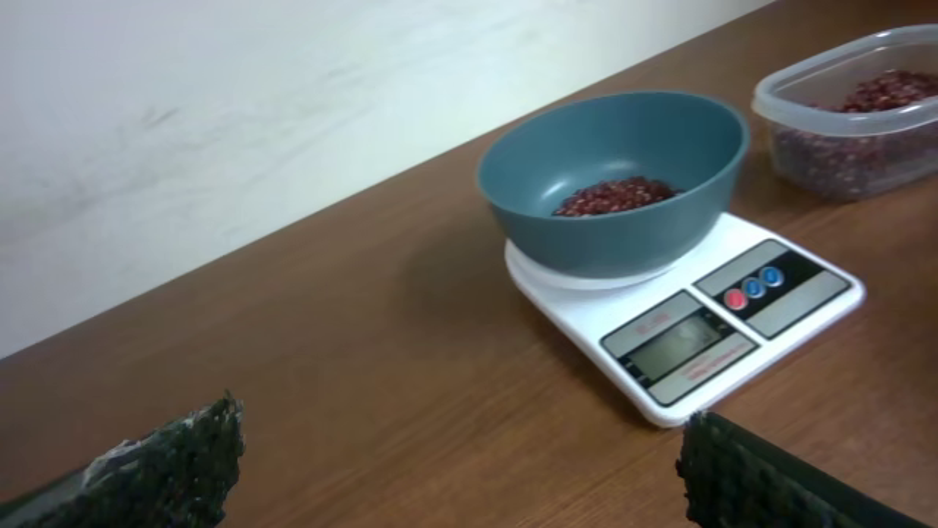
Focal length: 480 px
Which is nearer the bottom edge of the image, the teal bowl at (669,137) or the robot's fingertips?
The robot's fingertips are closer to the bottom edge than the teal bowl at (669,137).

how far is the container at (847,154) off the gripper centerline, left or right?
25.9 cm right, more or less.

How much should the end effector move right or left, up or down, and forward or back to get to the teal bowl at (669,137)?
It's 14.9 cm right, 0.2 cm up and 29.0 cm forward.

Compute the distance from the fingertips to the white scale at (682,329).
Looks like 22.5 cm.

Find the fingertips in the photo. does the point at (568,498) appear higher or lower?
The point at (568,498) is lower in the photo.

